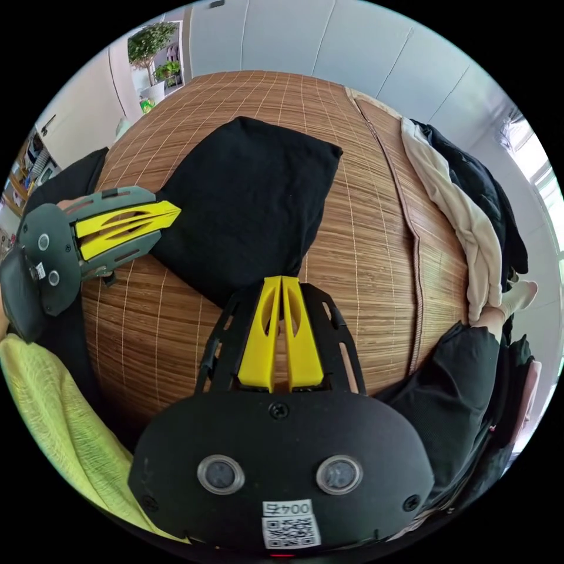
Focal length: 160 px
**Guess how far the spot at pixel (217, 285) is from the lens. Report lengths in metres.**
Close to 0.169 metres.

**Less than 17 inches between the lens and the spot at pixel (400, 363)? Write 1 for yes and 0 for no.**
1

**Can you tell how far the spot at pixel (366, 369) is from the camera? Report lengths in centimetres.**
Depth: 18.8 centimetres.

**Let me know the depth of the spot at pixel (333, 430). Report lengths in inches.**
The camera is 1.5 inches from the spot at pixel (333, 430).

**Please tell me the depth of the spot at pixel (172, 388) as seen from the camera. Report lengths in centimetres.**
Its depth is about 15.3 centimetres.

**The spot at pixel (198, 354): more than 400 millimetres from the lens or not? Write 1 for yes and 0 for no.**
0

